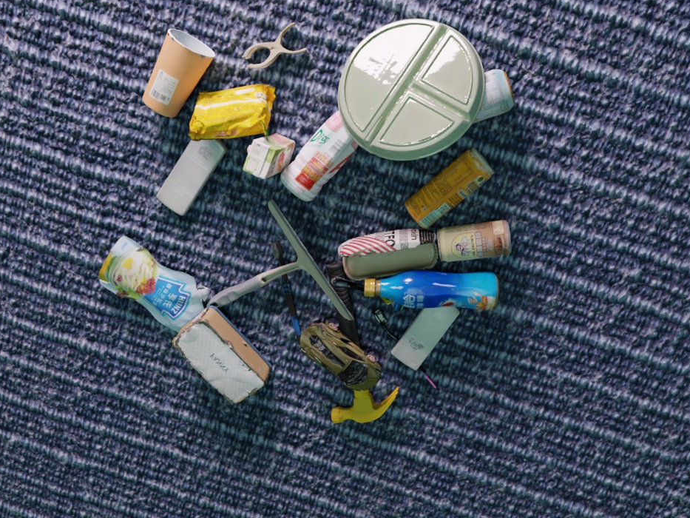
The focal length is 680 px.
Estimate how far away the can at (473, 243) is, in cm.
111.1
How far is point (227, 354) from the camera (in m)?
1.17
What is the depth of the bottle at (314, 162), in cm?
109.3
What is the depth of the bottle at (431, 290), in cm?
112.2
